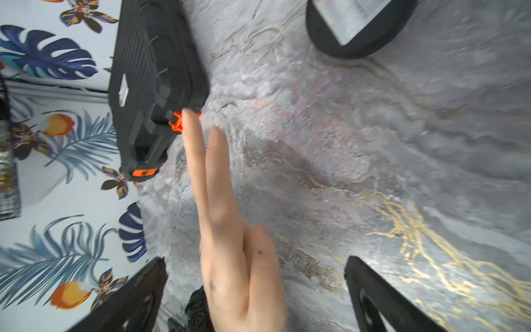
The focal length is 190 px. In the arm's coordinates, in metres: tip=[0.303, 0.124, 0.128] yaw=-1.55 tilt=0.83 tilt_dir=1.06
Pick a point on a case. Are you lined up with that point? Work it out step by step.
Case: at (159, 82)
Spot straight below the gripper: (342, 210)
Error right in the image: about -0.227 m
Error up in the image: about 0.143 m
Image right, in the arm's axes = (cos(yaw), sin(yaw)) = (cos(-1.55), sin(-1.55)) = (0.021, -1.000)
Image up, in the arm's axes = (-sin(yaw), cos(yaw)) = (1.000, 0.021)
Move = error right * image right + error up * image up = -0.227 * (0.021, -1.000) + 0.143 * (1.000, 0.021) = (0.138, 0.230) m
Target = tip + move = (0.303, 0.124) + (0.138, 0.230) = (0.441, 0.354) m
Distance to move = sqrt(0.138^2 + 0.230^2) = 0.268 m
Lined up (within 0.02 m)? 0.268 >= 0.02, so no
